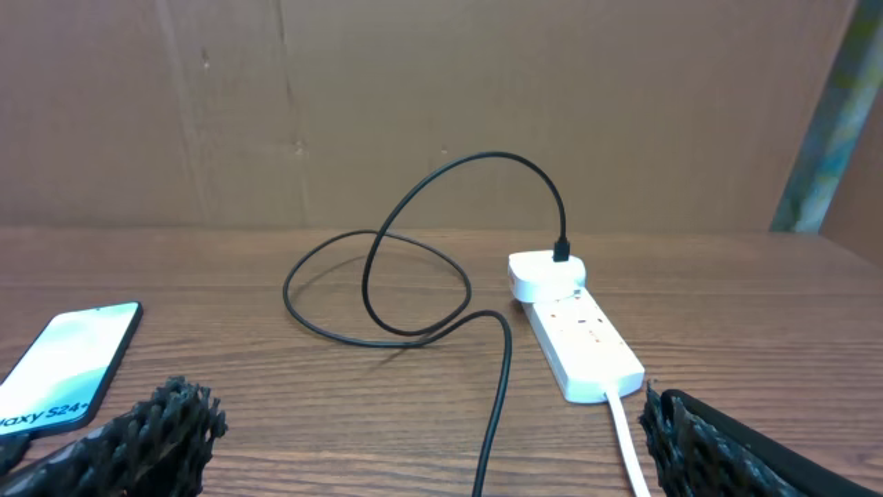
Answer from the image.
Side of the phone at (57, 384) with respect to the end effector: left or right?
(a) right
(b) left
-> (b)
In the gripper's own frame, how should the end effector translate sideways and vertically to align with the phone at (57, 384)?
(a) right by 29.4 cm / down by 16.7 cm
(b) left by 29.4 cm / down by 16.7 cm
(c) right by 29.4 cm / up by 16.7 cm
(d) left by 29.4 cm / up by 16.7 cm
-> (b)
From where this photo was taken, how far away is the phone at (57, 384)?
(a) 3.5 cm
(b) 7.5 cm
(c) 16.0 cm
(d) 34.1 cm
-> (d)
